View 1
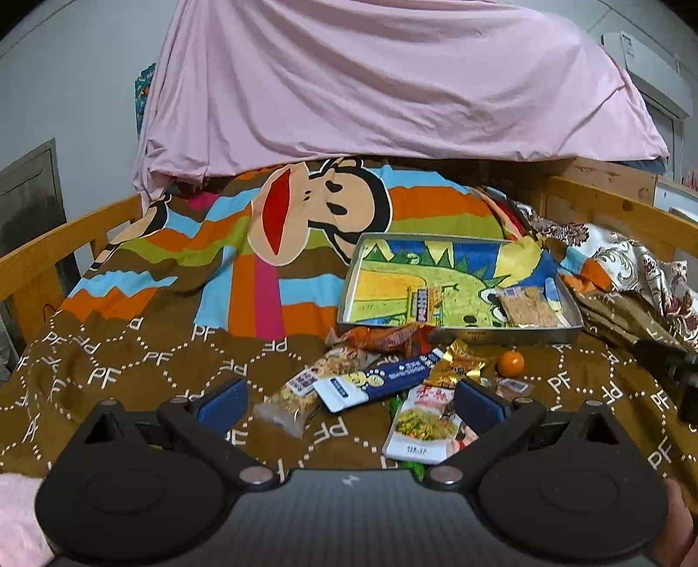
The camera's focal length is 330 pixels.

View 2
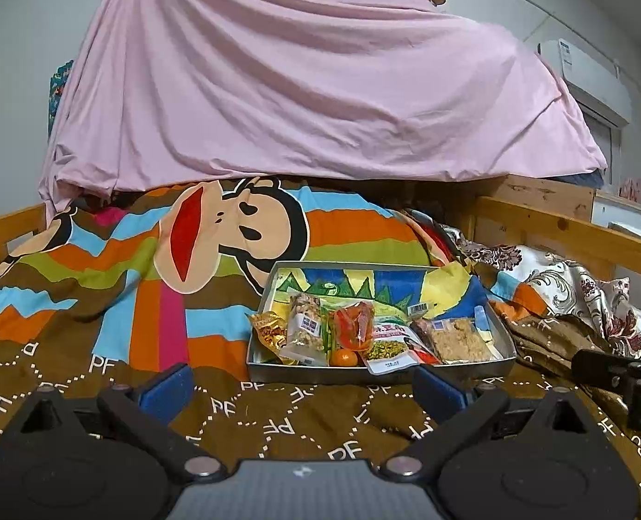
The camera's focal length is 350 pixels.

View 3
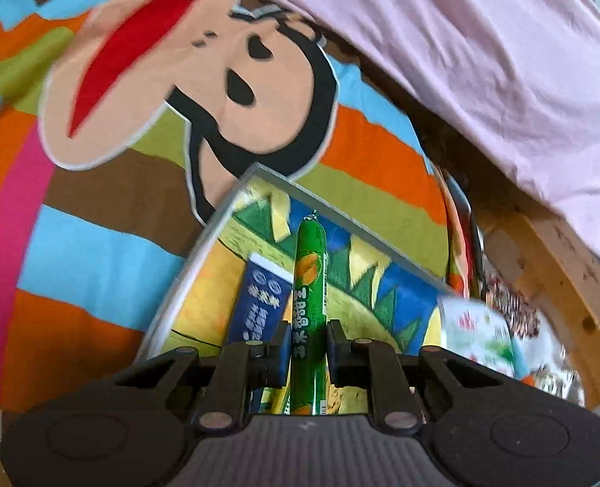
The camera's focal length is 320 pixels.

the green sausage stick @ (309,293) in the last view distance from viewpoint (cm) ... 15.5
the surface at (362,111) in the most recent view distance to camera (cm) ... 37.4
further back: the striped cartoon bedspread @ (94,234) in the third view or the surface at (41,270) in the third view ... striped cartoon bedspread @ (94,234) in the third view
